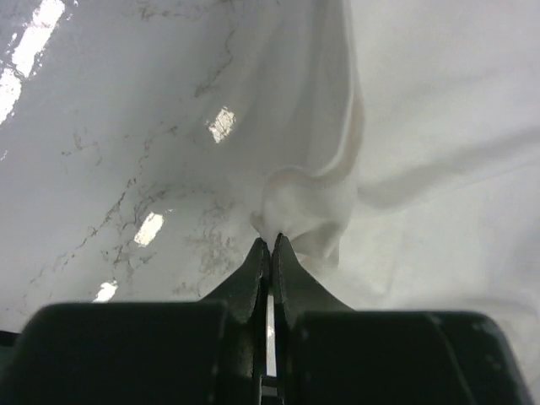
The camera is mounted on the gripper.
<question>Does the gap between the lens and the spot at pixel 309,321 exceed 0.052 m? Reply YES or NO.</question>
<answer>NO</answer>
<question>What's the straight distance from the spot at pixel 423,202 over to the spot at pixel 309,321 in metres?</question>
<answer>0.200</answer>
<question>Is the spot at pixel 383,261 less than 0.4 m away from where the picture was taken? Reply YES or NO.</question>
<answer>YES</answer>
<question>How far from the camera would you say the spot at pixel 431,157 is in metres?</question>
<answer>0.196</answer>
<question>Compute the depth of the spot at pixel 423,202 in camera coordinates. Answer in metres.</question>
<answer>0.211</answer>
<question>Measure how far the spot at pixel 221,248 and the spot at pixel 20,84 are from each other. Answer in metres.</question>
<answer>0.105</answer>
